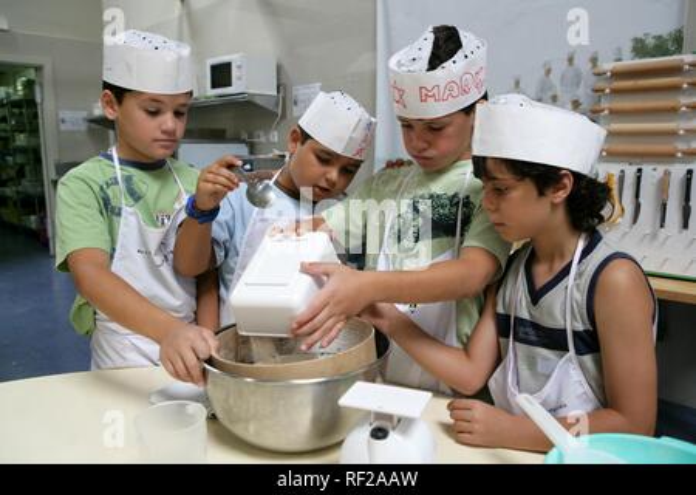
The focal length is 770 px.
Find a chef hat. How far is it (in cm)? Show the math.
Position in the image: (537, 133)
Edges: (475, 121), (600, 147)
Span in pixels = sqrt((600 - 475)^2 + (147 - 121)^2) = 128 px
Physical span: about 20.1 cm
Distance from the camera = focal length * physical span / span in pixels = 770 * 20.1 / 128 = 120.9 cm
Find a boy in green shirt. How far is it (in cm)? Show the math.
Position in the image: (418, 212)
Edges: (387, 376), (452, 27)
Span in pixels = sqrt((452 - 387)^2 + (376 - 27)^2) = 355 px
Physical span: about 64.9 cm
Distance from the camera = focal length * physical span / span in pixels = 770 * 64.9 / 355 = 140.8 cm
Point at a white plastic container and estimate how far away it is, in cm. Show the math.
Position in the image: (279, 283)
Edges: (242, 333), (317, 232)
Span in pixels = sqrt((317 - 242)^2 + (333 - 232)^2) = 126 px
Physical span: about 18.0 cm
Distance from the camera = focal length * physical span / span in pixels = 770 * 18.0 / 126 = 110.0 cm
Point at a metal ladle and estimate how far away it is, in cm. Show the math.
Position in the image: (255, 187)
Edges: (237, 167), (269, 204)
Span in pixels = sqrt((269 - 237)^2 + (204 - 167)^2) = 49 px
Physical span: about 10.0 cm
Distance from the camera = focal length * physical span / span in pixels = 770 * 10.0 / 49 = 157.1 cm
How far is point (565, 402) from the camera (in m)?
1.238
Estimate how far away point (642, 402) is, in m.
1.168
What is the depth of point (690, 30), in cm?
204.9
